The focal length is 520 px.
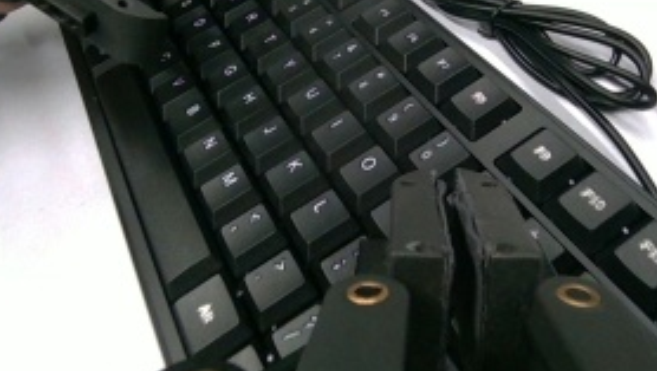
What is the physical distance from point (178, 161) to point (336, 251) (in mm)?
73

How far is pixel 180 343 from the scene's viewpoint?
14.4 centimetres

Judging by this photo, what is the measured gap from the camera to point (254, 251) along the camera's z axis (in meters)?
0.15

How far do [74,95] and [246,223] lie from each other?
0.14m

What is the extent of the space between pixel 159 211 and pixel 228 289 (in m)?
0.04

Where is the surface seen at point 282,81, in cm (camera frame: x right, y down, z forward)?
(-1.6, -3.7, 18.4)

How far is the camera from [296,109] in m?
0.17

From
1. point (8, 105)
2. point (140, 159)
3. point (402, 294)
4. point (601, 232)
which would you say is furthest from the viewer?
point (8, 105)

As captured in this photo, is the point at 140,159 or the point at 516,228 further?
the point at 140,159

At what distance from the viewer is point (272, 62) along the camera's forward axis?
0.20 metres

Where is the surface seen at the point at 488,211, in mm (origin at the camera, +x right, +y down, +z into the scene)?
(24, 4, 76)

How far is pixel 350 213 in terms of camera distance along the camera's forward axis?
15.2cm

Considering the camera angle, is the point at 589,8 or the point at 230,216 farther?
the point at 589,8

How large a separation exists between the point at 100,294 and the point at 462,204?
0.454 ft

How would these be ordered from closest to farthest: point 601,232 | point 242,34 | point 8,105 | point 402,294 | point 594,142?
point 402,294 → point 601,232 → point 594,142 → point 242,34 → point 8,105

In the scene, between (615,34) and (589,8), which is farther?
(589,8)

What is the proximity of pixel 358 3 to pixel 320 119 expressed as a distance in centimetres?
6.0

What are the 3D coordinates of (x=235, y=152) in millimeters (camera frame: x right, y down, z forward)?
(-30, -11, 174)

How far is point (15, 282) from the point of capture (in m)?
0.19

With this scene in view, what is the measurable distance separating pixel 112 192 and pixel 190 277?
54 mm

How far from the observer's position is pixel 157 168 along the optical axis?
0.18m

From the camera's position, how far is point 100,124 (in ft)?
0.68

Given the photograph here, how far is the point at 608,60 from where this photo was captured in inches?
6.84
